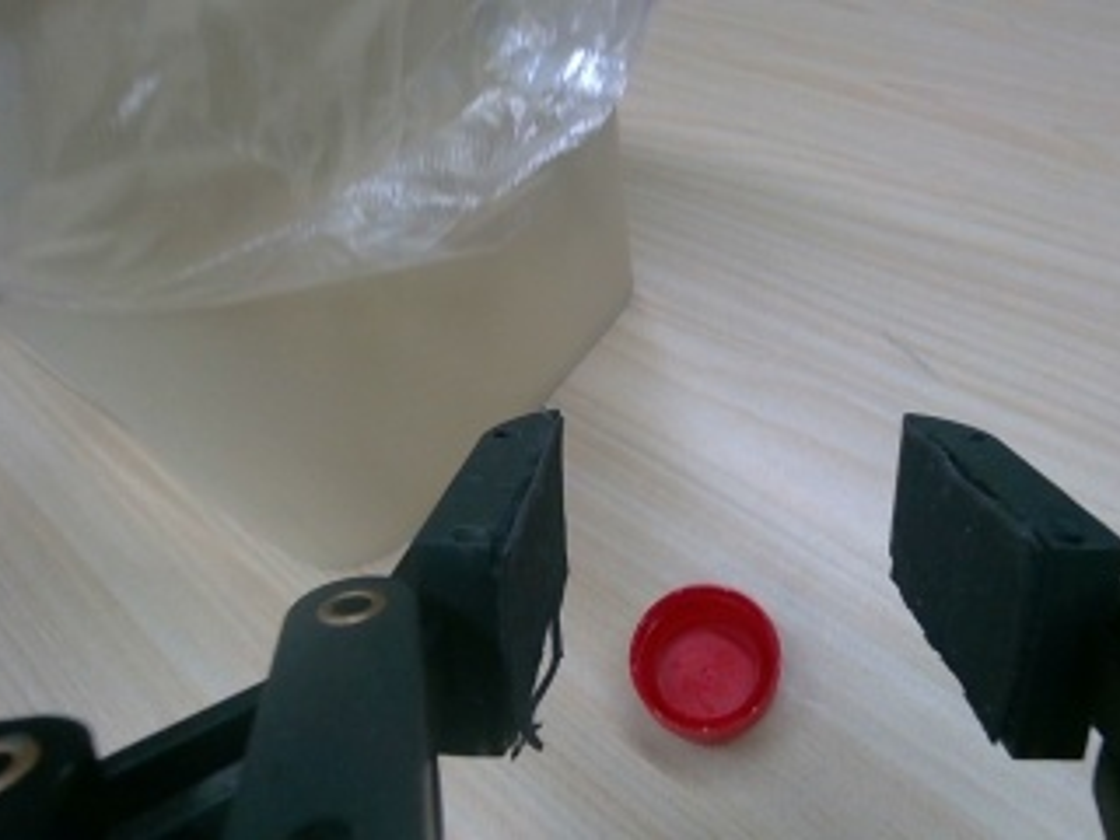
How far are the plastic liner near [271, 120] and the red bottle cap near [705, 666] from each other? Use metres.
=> 0.135 metres.
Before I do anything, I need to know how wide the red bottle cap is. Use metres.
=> 0.032 metres.
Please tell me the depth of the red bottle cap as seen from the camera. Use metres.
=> 0.171 metres.
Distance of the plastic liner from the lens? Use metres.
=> 0.118 metres.
